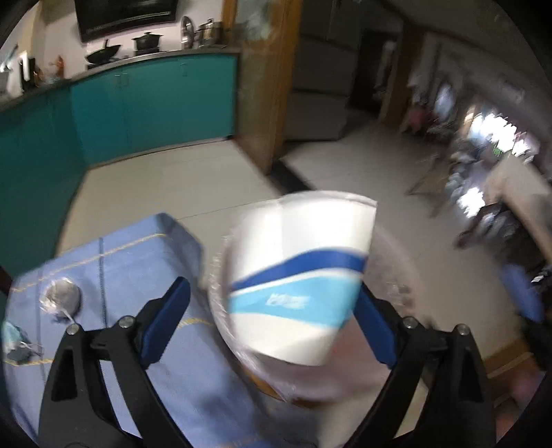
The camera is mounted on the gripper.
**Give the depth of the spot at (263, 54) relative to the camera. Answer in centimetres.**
It's roughly 96.8 centimetres from the lens.

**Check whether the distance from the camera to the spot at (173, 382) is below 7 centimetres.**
No

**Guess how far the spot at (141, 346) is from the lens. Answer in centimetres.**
About 6.0 centimetres.

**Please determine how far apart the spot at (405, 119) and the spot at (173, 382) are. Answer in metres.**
Roughly 4.406 metres in a straight line.

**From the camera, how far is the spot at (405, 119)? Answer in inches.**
The camera is 117.1 inches from the spot at (405, 119).

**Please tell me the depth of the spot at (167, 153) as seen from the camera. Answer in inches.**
About 57.0 inches from the camera.

